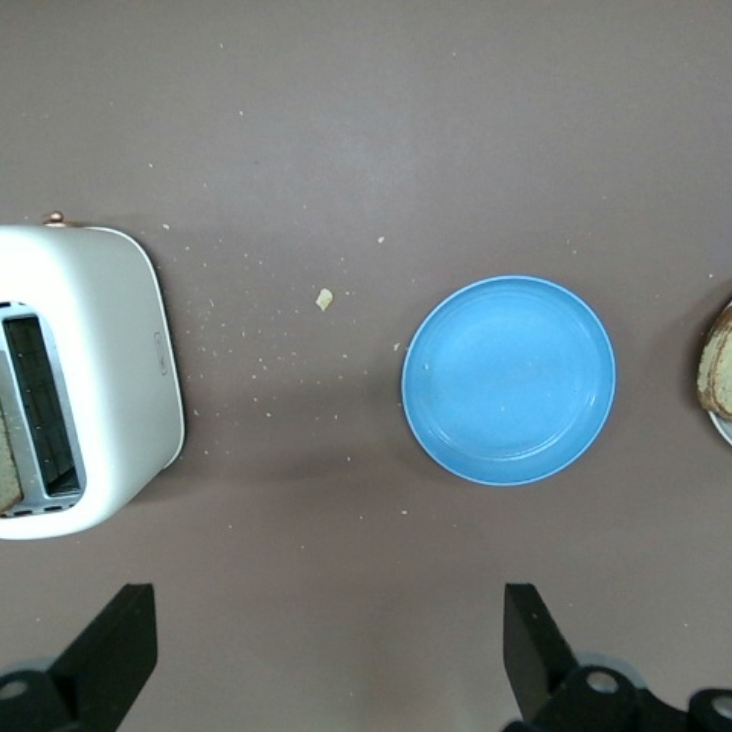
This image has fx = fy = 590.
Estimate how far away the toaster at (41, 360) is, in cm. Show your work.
True size ≈ 21.4 cm
Edge pixels: (8, 227), (84, 528)
Size in the image = √((84 − 8)² + (528 − 227)²) = 310 px
Distance = focal length × true size ÷ size in the image = 590 × 21.4 ÷ 310 = 40.7 cm
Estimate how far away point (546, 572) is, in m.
0.61
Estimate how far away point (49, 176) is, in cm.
52.8
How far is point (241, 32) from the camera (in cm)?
50.7
